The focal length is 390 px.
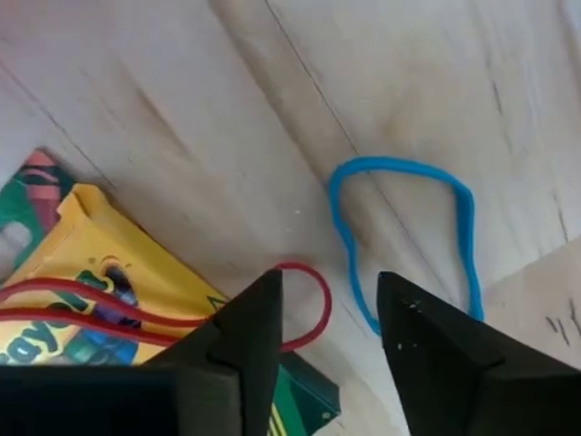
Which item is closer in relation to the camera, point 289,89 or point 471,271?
point 289,89

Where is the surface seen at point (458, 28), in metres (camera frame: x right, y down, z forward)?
(0.040, -0.046, 0.094)

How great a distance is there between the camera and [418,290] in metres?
0.092

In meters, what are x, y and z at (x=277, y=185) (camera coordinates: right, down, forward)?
(-0.003, -0.008, 0.105)

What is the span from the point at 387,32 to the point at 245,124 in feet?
0.133

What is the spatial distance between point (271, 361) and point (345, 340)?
47mm

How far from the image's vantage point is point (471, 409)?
0.197 ft

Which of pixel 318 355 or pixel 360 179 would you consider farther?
pixel 318 355

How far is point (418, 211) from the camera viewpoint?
111mm

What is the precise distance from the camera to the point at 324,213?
0.357ft

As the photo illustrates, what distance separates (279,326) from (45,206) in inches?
2.64

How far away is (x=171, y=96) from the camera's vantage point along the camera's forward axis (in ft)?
0.309

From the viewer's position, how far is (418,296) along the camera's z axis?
0.088 m

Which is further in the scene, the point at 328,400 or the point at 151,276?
the point at 328,400

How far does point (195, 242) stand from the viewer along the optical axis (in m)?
0.109

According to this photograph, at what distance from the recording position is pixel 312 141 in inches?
3.98

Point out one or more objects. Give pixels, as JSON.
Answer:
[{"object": "red band", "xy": [126, 309]}]

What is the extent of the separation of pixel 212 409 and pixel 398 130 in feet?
0.266
